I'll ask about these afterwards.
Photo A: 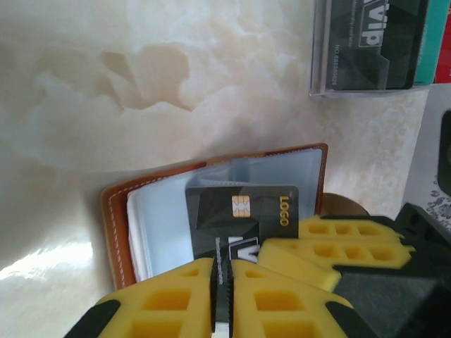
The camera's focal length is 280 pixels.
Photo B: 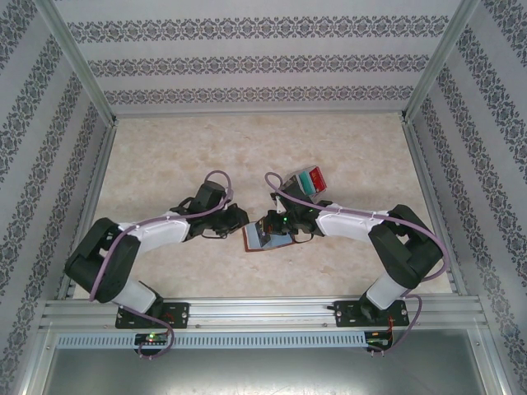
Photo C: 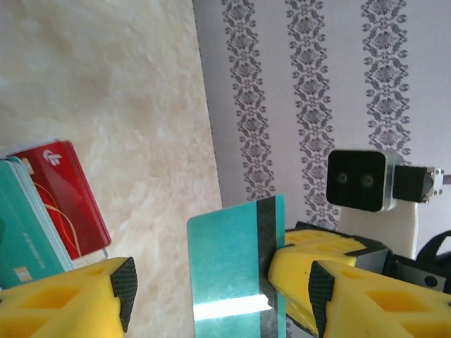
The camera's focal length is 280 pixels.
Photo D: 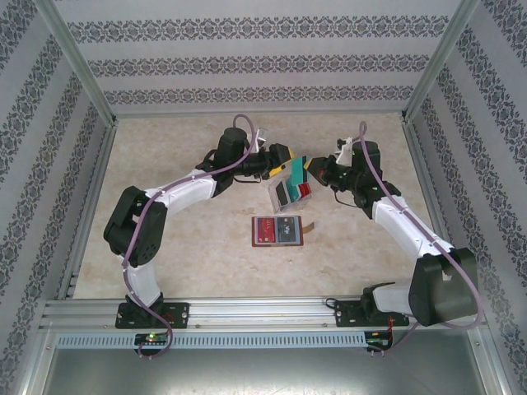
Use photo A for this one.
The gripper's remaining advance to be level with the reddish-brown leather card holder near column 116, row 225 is 2.2cm.
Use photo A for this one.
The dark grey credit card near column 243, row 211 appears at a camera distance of 13.6cm.
